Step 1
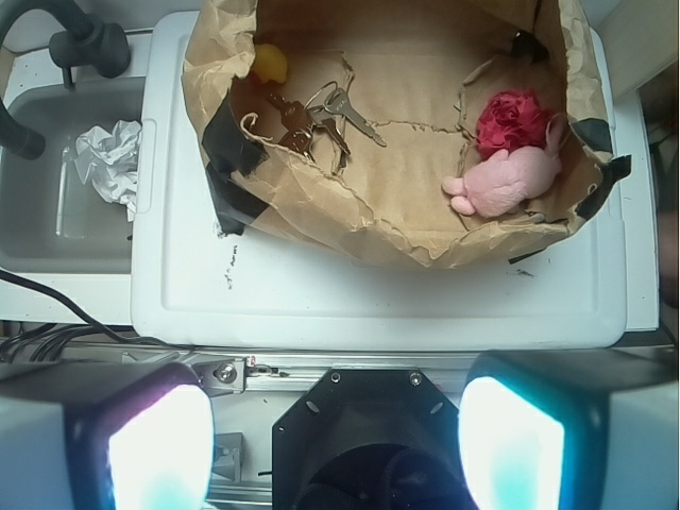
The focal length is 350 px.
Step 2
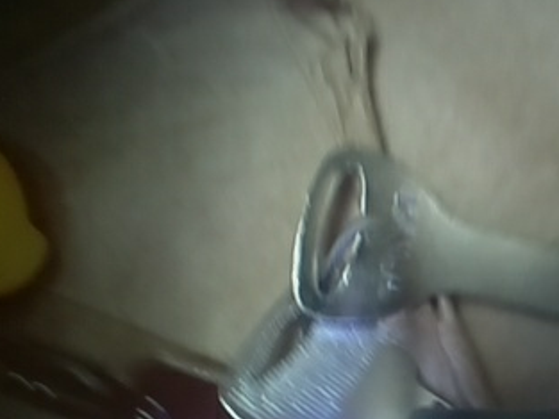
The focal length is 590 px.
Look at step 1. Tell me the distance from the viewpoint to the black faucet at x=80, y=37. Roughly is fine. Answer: 0.27 metres
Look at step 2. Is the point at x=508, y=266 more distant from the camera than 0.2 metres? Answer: no
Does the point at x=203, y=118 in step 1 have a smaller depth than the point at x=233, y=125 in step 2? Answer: no
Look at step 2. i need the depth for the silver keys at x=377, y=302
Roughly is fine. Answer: 0.08 metres
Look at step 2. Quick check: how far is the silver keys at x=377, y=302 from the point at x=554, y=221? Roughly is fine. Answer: 0.03 metres
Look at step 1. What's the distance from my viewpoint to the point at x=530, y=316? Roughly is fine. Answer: 0.28 metres
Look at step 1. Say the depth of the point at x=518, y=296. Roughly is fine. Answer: 0.28 metres
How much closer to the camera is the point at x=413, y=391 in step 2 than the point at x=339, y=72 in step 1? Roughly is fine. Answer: 0.22 metres
